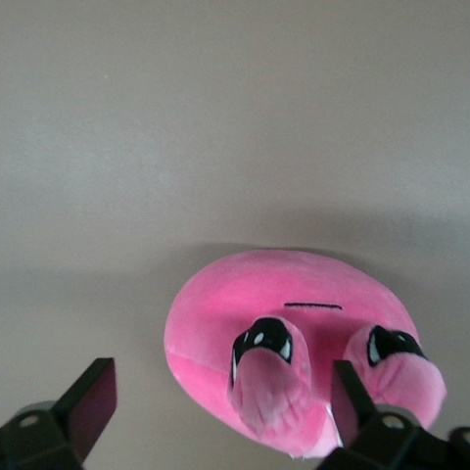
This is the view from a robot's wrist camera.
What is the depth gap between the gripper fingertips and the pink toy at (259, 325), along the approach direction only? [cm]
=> About 2.8 centimetres
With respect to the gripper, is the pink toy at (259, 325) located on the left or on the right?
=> Right
